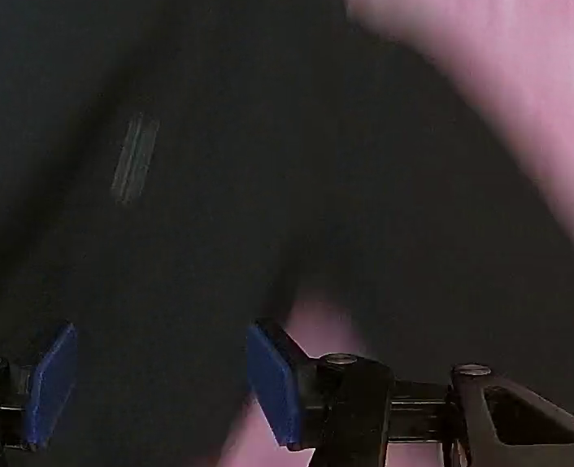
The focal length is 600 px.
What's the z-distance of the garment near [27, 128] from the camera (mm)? 309
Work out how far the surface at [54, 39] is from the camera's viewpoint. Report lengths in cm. 34.4
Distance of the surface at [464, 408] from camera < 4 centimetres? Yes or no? No
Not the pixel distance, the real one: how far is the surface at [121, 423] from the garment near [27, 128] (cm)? 16.9
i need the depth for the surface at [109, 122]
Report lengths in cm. 31.4
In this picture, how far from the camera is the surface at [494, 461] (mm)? 72
